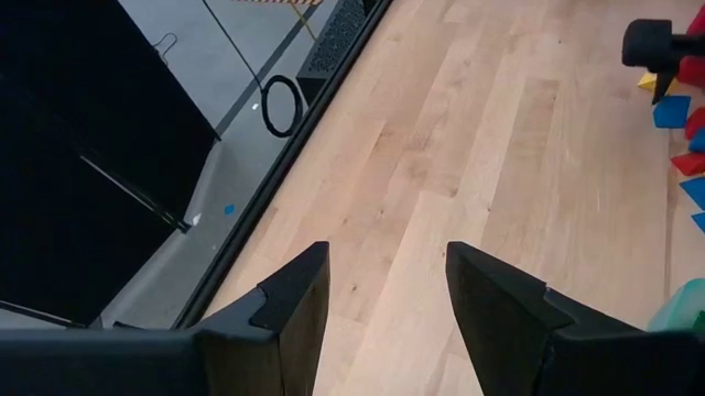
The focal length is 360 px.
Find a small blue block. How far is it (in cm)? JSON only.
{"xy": [672, 108], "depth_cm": 44.5}
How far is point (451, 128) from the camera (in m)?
0.543
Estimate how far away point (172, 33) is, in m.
2.664
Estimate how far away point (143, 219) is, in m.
1.471
